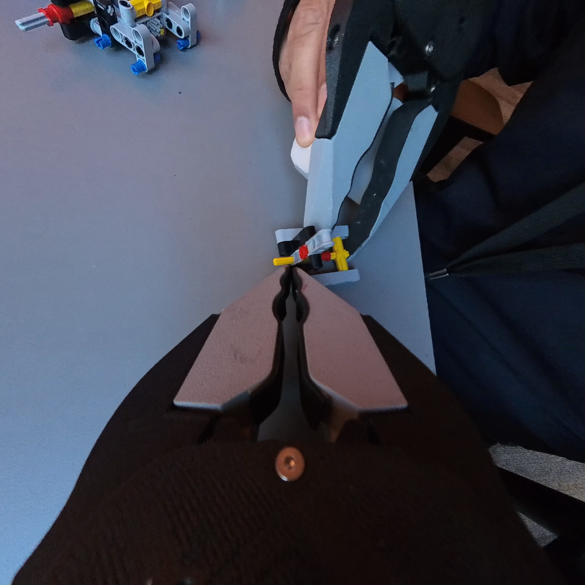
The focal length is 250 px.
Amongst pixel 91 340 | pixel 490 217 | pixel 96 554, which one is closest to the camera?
pixel 96 554

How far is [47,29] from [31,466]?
251mm

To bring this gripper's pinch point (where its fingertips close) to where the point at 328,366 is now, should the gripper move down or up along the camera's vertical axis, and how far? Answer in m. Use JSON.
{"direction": "down", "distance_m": 0.038}

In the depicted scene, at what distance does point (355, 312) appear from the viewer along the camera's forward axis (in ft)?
0.32

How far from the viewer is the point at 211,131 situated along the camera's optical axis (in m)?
0.18

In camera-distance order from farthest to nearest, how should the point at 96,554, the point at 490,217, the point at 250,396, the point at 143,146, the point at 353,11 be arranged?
1. the point at 490,217
2. the point at 143,146
3. the point at 353,11
4. the point at 250,396
5. the point at 96,554

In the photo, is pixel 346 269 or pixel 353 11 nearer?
pixel 353 11

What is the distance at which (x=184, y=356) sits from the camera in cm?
7.8

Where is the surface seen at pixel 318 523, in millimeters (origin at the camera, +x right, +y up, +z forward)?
(4, -40, 42)

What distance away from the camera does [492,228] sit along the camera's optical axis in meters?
0.22

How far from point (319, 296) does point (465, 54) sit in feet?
0.52

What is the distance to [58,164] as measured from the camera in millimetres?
137

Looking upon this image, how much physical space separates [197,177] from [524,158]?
0.845 feet

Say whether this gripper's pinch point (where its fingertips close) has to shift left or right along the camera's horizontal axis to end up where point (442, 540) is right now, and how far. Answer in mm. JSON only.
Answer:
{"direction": "right", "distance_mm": 25}

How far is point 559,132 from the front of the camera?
0.593 ft

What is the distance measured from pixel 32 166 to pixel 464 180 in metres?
0.33

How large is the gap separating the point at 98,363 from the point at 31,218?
0.08 meters

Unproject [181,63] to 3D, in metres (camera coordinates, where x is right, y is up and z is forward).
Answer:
(-0.083, 0.172, 0.184)

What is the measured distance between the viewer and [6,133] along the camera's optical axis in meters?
0.13

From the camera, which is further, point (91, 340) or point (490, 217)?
point (490, 217)

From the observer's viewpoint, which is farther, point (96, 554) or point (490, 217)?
point (490, 217)

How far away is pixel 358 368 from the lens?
75 millimetres

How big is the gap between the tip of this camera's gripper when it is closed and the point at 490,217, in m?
0.20

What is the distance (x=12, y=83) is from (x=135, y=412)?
0.21m

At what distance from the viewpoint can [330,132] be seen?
0.386ft

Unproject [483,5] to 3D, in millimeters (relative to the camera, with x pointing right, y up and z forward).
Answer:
(97, 146, 125)

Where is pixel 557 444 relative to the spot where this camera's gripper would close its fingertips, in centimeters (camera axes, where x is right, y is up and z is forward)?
(23.1, -14.7, 6.1)
